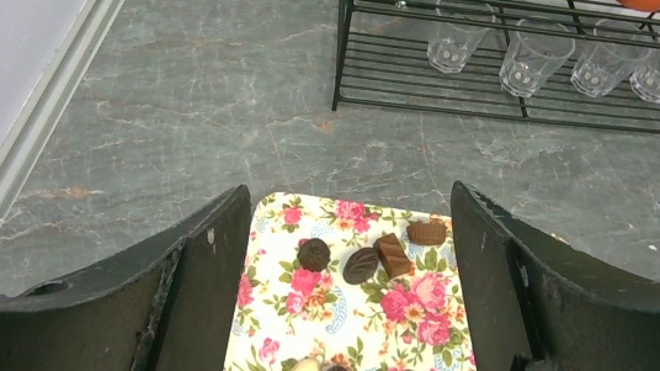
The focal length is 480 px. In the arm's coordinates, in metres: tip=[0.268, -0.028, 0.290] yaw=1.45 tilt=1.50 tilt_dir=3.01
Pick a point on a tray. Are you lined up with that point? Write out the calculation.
Tray: pixel (399, 332)
Going straight down, the gripper lands at: (307, 363)
Offset right in the picture ~ 0.074 m
Offset up in the picture ~ 0.027 m
Picture right, in the arm's axes = (cos(yaw), sin(yaw)) = (cos(1.45), sin(1.45)) = (0.121, 0.993)
Picture up, in the arm's axes = (-sin(yaw), cos(yaw)) = (-0.993, 0.121)
Move = offset right * picture right + offset up * picture up = 0.074 * (0.121, 0.993) + 0.027 * (-0.993, 0.121) = (-0.018, 0.077) m
Goal = tip + move = (0.268, -0.028) + (-0.018, 0.077) = (0.250, 0.049) m
Distance to move = sqrt((-0.018)**2 + 0.077**2) = 0.079 m
Lined up (within 0.02 m)? 0.079 >= 0.02, so no
